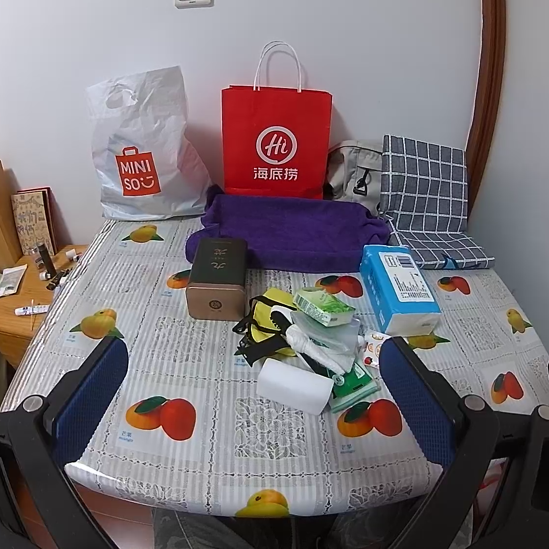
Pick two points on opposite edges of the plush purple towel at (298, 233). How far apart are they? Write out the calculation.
Actual size ≈ 36.8 cm
Opposite edges: (202, 224), (388, 242)
Size in pixels = √((388 − 202)² + (242 − 224)²) = 187 px
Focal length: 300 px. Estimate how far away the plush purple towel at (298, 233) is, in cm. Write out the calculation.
Depth = focal length × actual size ÷ size in pixels = 300 × 36.8 ÷ 187 = 59.0 cm
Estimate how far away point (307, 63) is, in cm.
60.6
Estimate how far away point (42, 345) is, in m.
0.354
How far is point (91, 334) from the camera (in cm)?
38.5
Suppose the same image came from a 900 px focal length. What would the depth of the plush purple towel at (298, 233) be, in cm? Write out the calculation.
Depth = focal length × actual size ÷ size in pixels = 900 × 36.8 ÷ 187 = 177.1 cm
